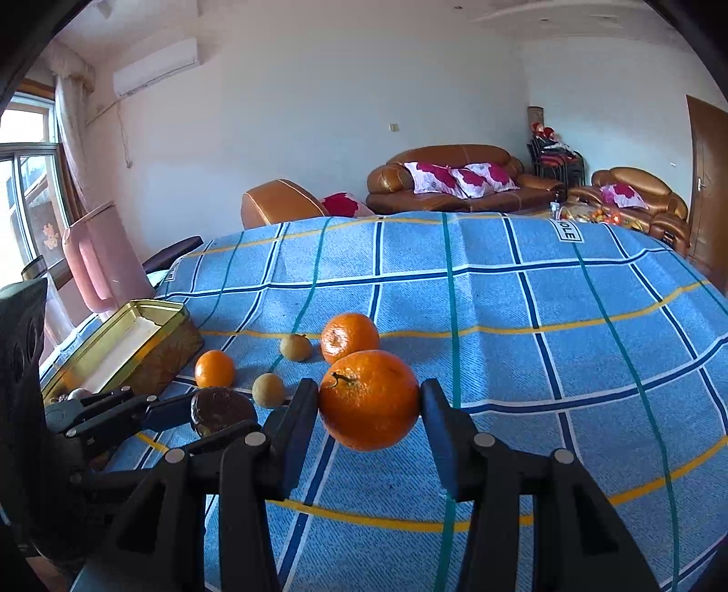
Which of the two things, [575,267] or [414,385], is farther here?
[575,267]

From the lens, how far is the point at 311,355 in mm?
243

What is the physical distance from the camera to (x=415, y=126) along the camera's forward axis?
2.44 meters

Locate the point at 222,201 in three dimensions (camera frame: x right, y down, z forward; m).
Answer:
(-1.272, -0.979, 2.076)

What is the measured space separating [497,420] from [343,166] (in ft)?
8.82

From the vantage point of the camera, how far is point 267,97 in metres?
1.78

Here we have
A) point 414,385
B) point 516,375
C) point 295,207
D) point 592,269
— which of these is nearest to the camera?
point 414,385

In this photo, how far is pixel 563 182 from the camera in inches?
100.77

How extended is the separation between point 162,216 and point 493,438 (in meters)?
2.72

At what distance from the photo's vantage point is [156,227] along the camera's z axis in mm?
1880

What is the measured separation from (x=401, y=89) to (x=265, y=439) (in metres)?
3.18

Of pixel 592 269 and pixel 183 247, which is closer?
pixel 592 269

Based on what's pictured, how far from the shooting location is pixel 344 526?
117mm

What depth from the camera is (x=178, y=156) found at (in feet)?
5.55

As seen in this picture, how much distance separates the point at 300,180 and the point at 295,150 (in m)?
0.29

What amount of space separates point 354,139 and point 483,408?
274.9 cm

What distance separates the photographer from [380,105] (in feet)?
7.25

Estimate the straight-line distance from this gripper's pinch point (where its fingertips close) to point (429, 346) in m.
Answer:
0.11

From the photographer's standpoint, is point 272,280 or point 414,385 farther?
point 272,280

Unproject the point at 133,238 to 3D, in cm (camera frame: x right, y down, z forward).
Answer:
(-211.8, -67.5, 179.5)

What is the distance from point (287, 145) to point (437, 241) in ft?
7.91

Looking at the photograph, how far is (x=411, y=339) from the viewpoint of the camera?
0.24m

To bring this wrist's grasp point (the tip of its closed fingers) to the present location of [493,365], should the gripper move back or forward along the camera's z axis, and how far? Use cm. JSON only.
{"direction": "forward", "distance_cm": 6.2}

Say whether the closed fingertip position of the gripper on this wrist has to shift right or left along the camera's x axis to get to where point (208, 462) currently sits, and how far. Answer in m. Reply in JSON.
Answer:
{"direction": "left", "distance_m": 0.050}

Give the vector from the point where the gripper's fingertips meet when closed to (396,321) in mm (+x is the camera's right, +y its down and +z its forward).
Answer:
(26, -29, 130)

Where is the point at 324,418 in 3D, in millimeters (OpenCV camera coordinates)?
(-19, 46, 114)

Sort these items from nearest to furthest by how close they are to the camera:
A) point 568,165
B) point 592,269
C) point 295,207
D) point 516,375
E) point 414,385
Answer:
point 414,385 < point 516,375 < point 592,269 < point 295,207 < point 568,165
